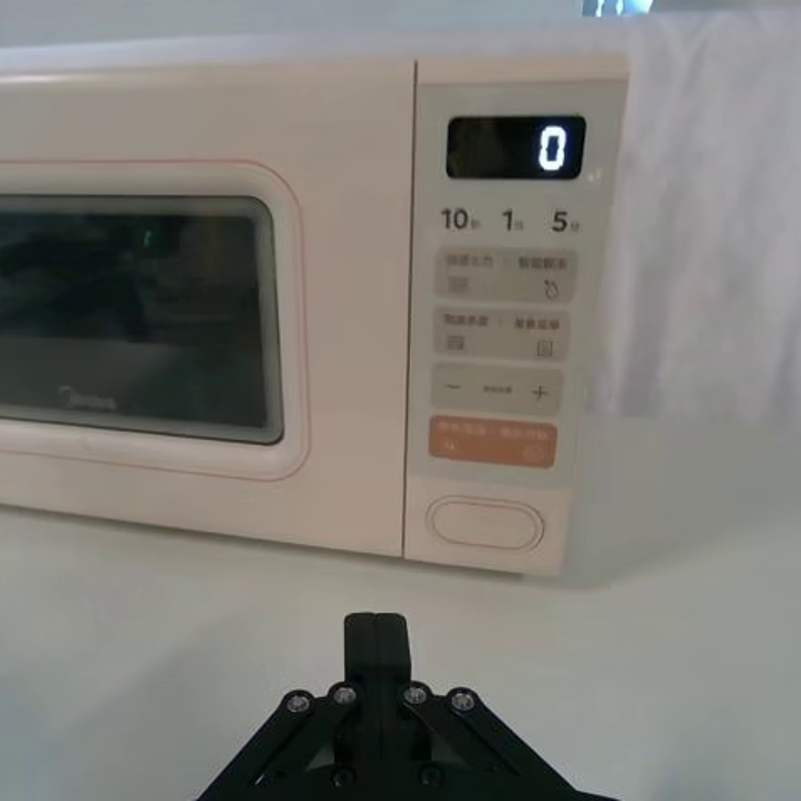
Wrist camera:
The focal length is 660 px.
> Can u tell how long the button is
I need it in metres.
0.057 metres
